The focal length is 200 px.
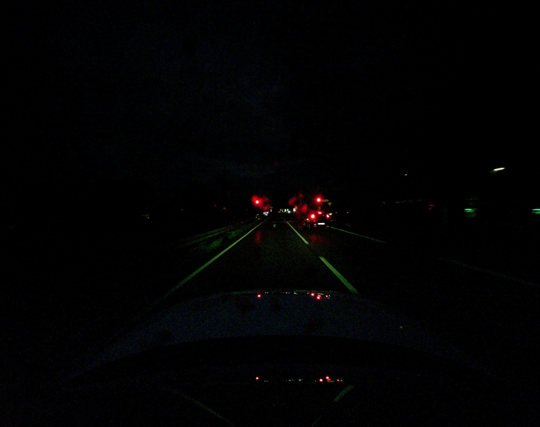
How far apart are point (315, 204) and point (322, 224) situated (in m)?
20.0

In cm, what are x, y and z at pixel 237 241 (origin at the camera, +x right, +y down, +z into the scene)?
(-187, 151, 1053)

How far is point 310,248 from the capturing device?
323 inches

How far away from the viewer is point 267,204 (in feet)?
197

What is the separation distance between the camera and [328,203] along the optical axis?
34836 millimetres

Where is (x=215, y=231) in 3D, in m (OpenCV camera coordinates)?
(-2.98, 0.97, 10.40)

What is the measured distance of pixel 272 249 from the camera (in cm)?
809

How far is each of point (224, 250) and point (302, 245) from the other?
332 centimetres

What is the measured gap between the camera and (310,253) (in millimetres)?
7151

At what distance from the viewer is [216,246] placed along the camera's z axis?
837cm

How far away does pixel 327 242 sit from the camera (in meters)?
9.70

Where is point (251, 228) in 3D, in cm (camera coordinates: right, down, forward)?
(-205, 145, 1834)

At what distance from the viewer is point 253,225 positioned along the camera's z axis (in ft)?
69.5

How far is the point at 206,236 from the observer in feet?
28.7
